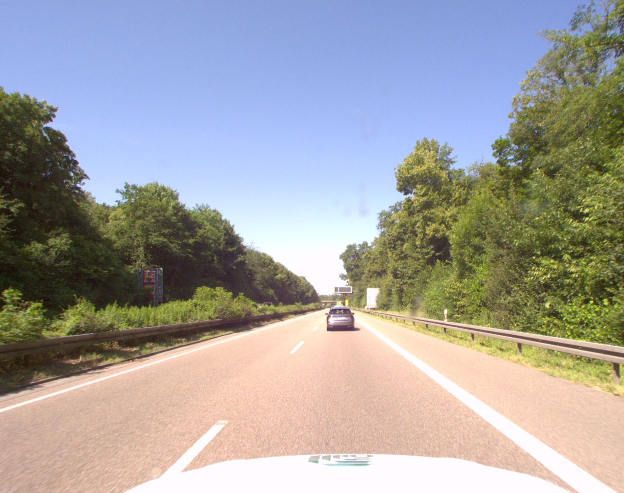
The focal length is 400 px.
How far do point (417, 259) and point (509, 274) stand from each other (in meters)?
28.8

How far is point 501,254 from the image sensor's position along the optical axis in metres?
17.4

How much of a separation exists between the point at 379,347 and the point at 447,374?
5.98m

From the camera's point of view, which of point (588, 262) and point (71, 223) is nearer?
point (588, 262)

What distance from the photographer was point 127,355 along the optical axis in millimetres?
12132

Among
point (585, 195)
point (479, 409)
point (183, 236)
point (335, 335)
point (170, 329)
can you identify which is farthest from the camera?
point (183, 236)

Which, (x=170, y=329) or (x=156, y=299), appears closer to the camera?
(x=170, y=329)

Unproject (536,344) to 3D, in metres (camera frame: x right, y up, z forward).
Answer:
(5.71, -2.44, 9.57)

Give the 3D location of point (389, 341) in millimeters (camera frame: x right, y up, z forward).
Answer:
(3351, -4035, 16595)

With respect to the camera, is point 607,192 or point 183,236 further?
point 183,236

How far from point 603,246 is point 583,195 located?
227 centimetres

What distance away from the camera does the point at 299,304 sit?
6848cm

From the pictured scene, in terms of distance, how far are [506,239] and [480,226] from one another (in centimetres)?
599

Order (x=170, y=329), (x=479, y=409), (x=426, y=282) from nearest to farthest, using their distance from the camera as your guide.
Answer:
(x=479, y=409)
(x=170, y=329)
(x=426, y=282)

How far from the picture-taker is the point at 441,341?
16150 millimetres

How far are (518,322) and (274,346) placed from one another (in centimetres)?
937

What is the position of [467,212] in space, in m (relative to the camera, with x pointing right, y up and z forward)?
(9.13, 1.90, 23.30)

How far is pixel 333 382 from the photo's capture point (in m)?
7.61

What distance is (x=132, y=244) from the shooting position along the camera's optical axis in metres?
56.0

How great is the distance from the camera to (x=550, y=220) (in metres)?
13.8

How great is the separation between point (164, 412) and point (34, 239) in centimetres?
3678

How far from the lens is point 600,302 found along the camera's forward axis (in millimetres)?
11384

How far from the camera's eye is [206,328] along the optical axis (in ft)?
70.5
